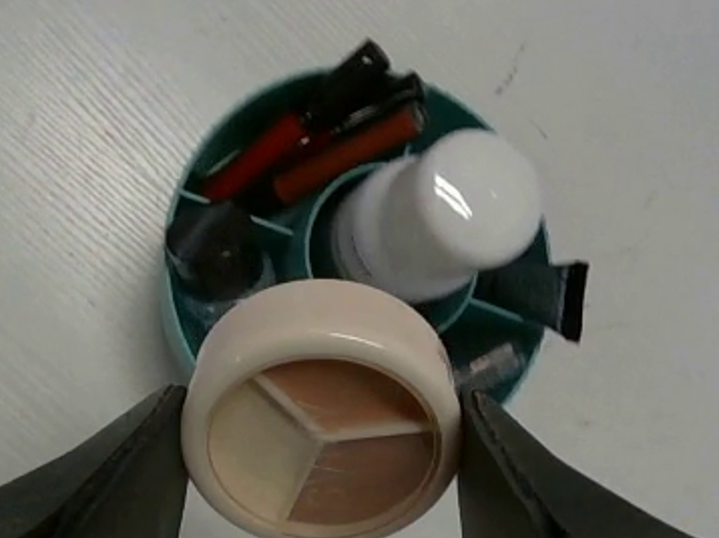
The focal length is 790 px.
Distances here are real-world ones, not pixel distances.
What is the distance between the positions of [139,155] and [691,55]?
0.323m

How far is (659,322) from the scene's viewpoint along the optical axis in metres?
0.435

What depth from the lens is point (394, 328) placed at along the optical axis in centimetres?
13.1

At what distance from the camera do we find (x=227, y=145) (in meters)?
0.297

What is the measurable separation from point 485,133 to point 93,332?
8.37 inches

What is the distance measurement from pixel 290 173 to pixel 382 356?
188 mm

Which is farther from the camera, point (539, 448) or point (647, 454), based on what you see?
point (647, 454)

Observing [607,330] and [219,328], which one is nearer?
[219,328]

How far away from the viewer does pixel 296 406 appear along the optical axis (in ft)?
0.443

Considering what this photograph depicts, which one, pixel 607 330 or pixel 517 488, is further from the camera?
pixel 607 330

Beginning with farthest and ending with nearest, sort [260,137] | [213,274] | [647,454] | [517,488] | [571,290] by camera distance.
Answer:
[647,454] → [260,137] → [571,290] → [213,274] → [517,488]

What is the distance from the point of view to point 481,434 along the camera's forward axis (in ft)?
0.404

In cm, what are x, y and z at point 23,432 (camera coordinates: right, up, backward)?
(-14.3, -7.0, -32.9)

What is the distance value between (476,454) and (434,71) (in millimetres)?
320

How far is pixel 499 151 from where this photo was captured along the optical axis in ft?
0.672

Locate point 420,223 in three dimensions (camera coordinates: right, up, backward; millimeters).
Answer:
(16, 11, -206)

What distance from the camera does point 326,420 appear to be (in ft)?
0.446

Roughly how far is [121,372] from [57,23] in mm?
160

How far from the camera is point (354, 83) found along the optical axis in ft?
0.953

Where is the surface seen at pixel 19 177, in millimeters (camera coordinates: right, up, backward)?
(-148, 40, -345)

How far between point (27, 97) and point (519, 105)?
245 millimetres

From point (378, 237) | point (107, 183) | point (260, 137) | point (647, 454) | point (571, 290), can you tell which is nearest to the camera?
point (378, 237)

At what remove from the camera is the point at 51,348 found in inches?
13.29
